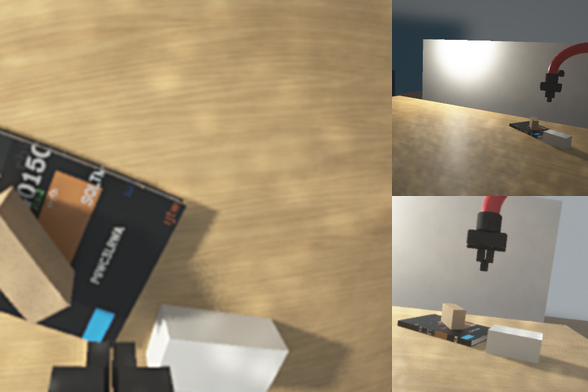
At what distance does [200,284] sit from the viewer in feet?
1.10

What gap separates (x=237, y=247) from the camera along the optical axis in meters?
0.33

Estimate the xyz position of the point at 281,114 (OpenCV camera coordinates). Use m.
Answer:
(0.065, -0.063, 0.302)

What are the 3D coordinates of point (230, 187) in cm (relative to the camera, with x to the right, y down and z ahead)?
(2.6, -0.7, 31.2)

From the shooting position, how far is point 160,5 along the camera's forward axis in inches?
10.19

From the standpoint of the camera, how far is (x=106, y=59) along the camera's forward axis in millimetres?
263

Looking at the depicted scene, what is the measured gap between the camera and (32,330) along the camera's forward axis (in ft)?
1.04

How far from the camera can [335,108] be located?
309 mm

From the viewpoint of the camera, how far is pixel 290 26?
28.1 centimetres

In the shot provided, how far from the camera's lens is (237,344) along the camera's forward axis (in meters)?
0.31

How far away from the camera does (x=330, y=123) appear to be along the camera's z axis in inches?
12.29
